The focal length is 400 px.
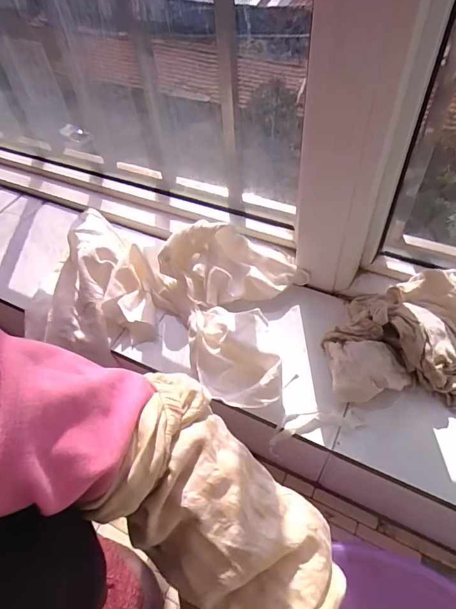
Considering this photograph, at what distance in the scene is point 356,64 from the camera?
34.1cm

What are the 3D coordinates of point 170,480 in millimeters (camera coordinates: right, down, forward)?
(-31, 97, 218)

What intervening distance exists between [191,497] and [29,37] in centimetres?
72.0

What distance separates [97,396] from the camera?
20.5cm

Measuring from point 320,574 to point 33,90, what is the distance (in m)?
0.871

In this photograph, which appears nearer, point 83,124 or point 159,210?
point 159,210

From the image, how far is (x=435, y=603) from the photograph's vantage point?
0.346 meters

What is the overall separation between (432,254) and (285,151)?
287 millimetres

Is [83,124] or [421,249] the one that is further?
[83,124]

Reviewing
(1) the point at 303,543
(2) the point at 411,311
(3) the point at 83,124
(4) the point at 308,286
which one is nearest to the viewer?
(1) the point at 303,543

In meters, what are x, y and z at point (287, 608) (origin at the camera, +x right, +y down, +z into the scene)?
(0.034, 0.172, 0.221)

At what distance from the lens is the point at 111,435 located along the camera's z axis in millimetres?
202

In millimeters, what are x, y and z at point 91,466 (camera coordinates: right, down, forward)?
(-64, 76, 185)

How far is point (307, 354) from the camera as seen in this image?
493mm

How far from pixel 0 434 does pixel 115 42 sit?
632 millimetres

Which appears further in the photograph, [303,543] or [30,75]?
[30,75]

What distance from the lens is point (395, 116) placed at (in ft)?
1.219

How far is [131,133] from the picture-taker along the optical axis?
0.754 metres

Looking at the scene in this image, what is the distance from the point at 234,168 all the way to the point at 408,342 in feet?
1.331

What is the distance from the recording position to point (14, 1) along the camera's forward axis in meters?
0.569

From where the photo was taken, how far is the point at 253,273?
21.32 inches

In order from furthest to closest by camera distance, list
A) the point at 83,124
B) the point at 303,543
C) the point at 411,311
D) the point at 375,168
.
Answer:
the point at 83,124 → the point at 411,311 → the point at 375,168 → the point at 303,543

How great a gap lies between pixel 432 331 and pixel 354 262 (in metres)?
0.133
